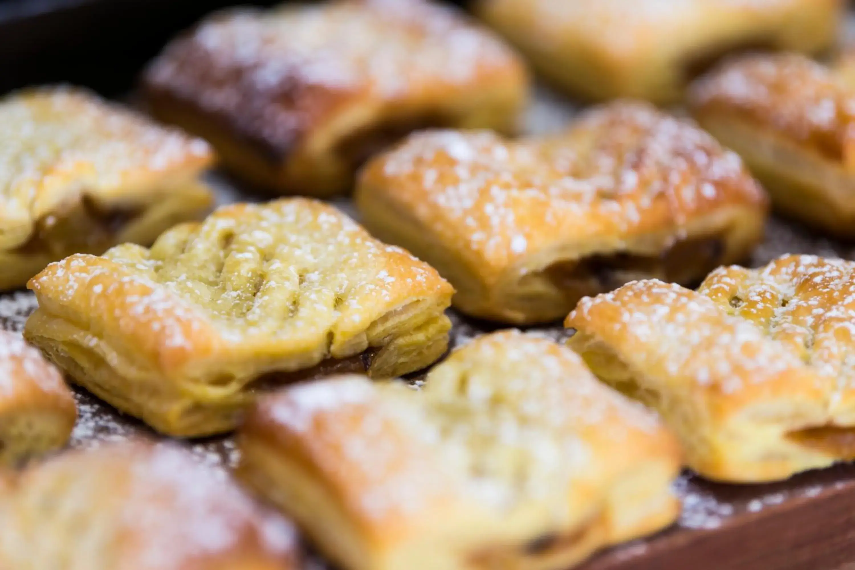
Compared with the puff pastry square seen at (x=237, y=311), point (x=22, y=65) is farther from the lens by 116 millimeters.
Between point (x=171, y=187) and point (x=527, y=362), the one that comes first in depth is point (x=527, y=362).
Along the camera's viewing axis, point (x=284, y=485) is 252 millimeters out.
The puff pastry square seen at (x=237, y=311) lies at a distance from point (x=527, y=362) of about 53 millimeters.
